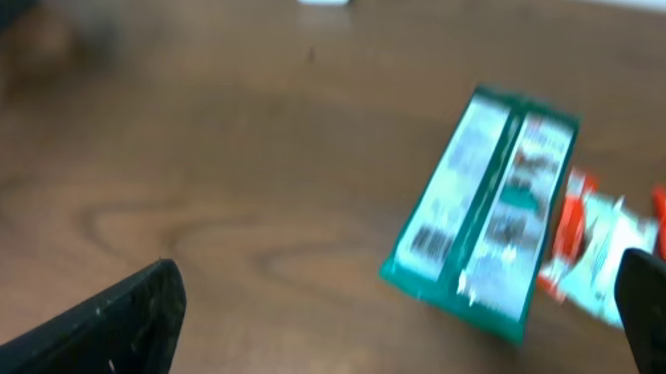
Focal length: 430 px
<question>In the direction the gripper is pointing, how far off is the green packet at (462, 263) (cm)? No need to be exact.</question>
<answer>26</answer>
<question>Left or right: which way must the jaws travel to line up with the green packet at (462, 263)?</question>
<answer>right</answer>
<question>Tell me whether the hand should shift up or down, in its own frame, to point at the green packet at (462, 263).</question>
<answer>down</answer>
